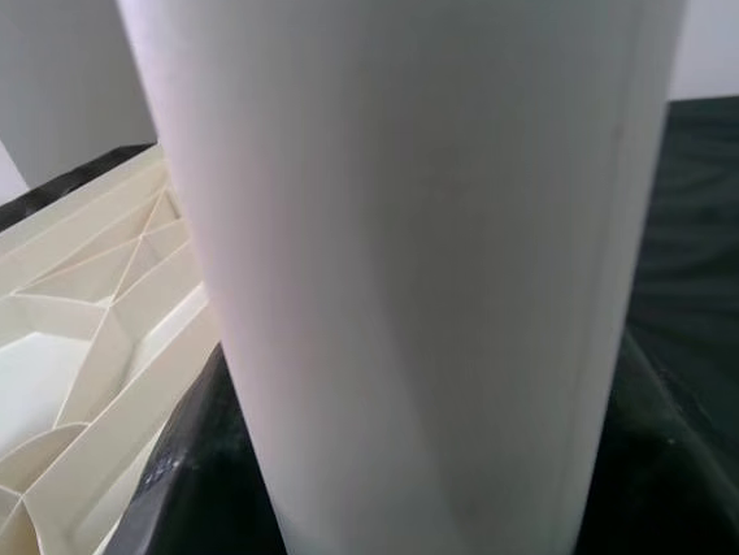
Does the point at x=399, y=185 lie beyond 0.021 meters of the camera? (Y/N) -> Y
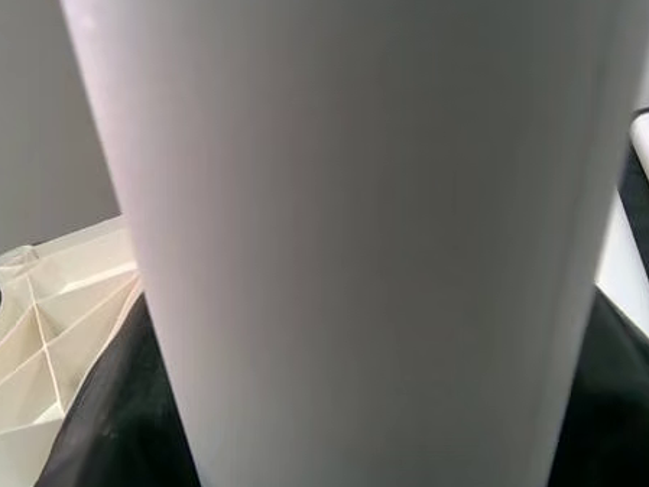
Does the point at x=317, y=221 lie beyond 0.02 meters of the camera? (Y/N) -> Y
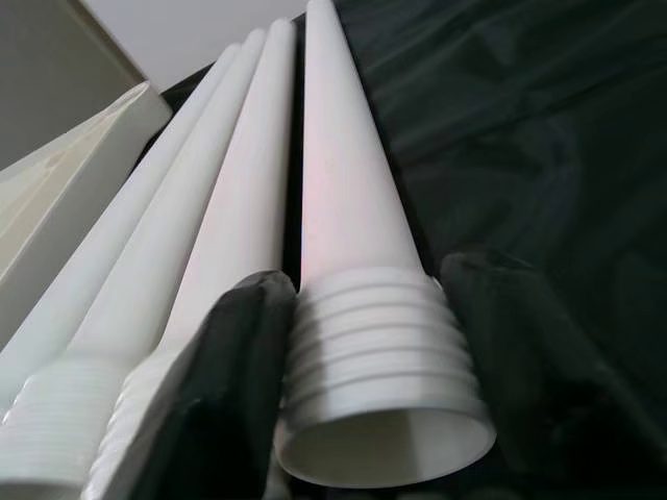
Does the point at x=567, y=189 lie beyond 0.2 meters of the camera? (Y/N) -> N
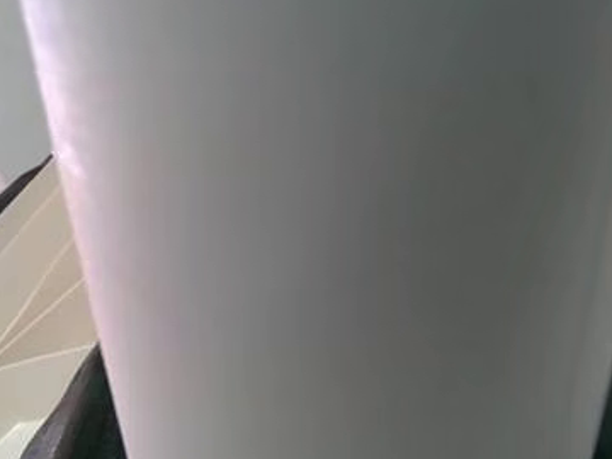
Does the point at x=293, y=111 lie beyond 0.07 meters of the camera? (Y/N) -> N
